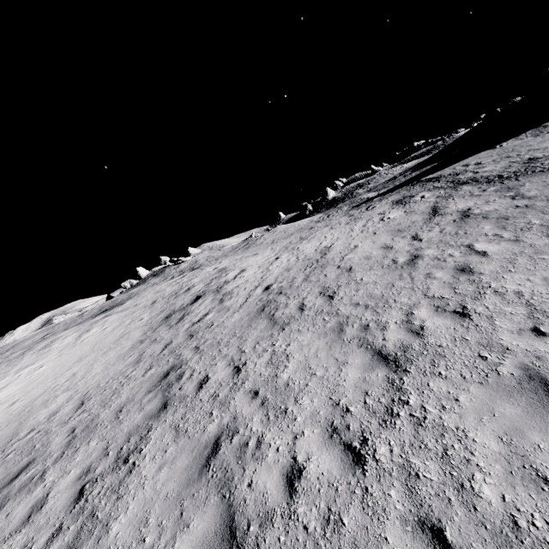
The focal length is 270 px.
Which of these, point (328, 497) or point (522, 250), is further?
point (522, 250)

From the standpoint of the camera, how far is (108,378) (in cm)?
1029

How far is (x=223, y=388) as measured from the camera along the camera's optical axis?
728 centimetres

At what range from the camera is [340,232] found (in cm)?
1816

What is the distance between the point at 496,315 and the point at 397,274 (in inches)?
141

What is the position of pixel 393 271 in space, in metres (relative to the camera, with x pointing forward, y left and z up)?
(9.70, -4.20, 0.11)

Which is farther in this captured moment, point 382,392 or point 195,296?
point 195,296

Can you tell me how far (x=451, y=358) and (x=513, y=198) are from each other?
10.1 meters

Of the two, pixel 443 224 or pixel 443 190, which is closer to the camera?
pixel 443 224

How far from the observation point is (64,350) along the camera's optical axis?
47.0 feet

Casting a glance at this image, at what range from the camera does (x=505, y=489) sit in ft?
10.8

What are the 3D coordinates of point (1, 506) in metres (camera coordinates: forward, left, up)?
(6.27, 6.24, -5.30)

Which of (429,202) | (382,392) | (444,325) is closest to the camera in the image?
(382,392)

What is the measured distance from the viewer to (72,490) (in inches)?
235

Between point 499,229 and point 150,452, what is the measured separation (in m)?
12.3

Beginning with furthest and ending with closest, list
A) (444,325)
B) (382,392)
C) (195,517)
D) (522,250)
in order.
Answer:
(522,250)
(444,325)
(382,392)
(195,517)

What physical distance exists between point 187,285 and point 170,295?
224 cm

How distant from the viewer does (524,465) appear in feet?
11.3

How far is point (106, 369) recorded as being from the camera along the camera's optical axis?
11.1 m

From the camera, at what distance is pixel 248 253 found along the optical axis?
2927 cm

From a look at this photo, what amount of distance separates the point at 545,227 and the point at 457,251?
241 centimetres

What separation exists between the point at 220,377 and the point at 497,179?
1726 cm

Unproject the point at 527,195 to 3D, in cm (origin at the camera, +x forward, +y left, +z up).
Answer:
(1121, -1032, 324)
